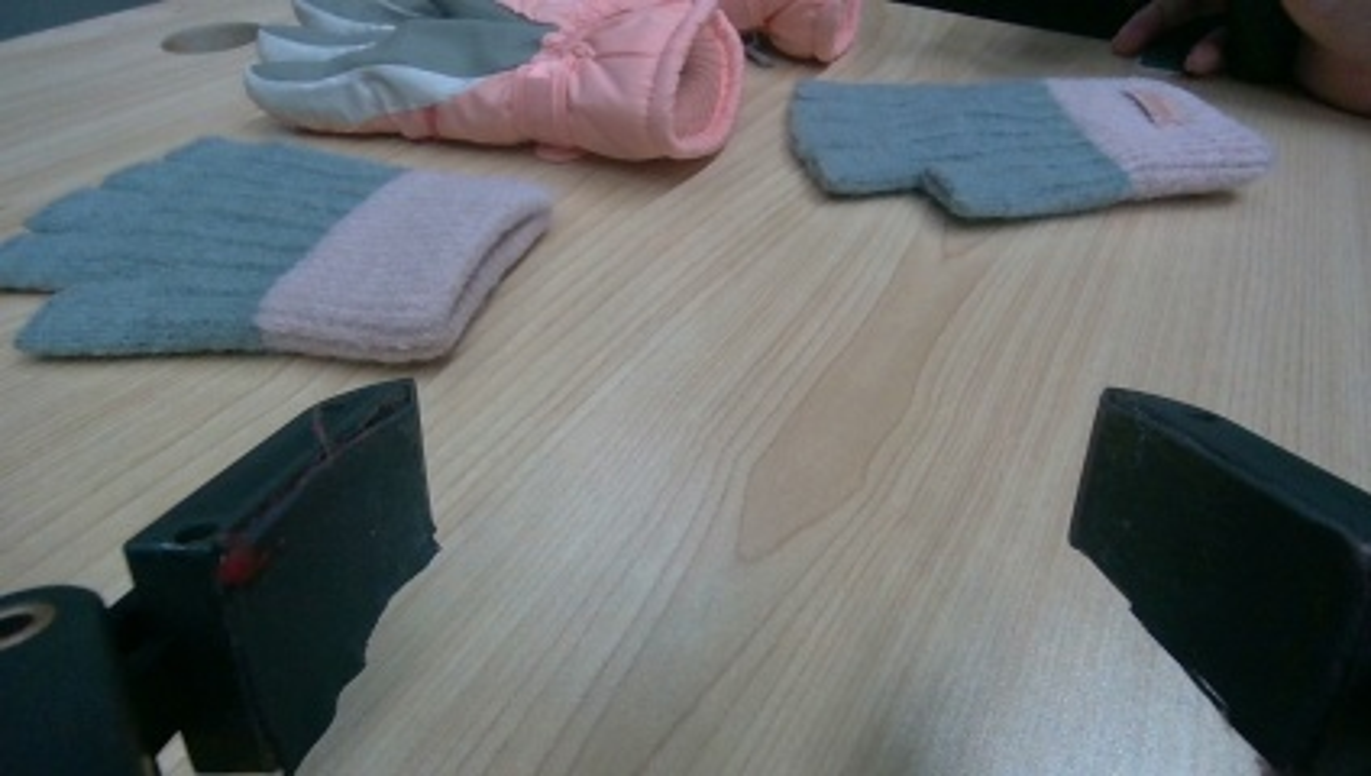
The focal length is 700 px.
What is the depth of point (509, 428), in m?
0.168
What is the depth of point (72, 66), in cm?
33.6
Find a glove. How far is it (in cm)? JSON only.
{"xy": [1020, 150], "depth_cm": 25.0}
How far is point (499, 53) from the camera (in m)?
0.251
